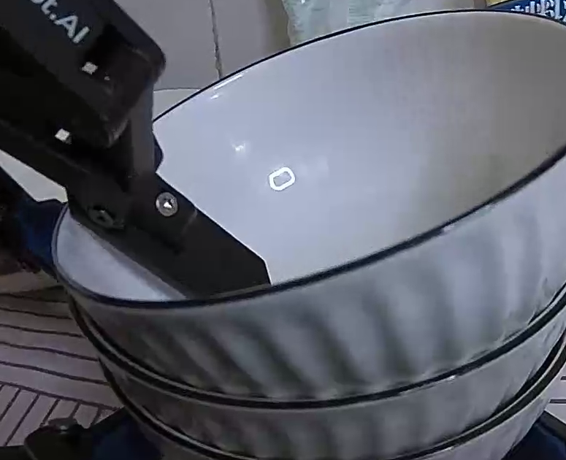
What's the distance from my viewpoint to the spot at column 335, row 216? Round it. about 6 in
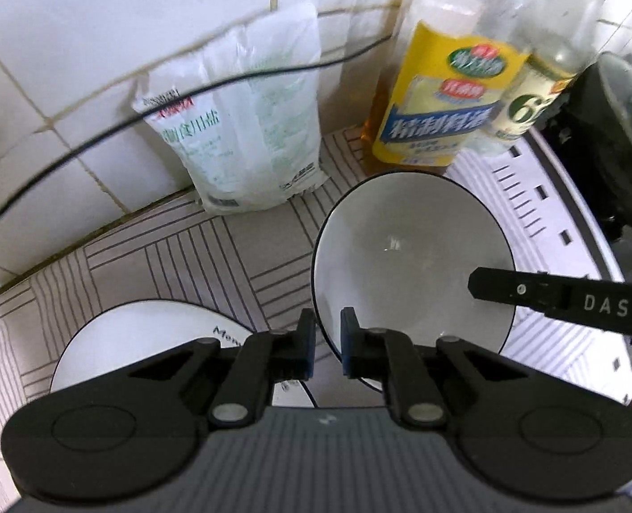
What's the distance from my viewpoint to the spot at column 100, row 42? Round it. about 5 in
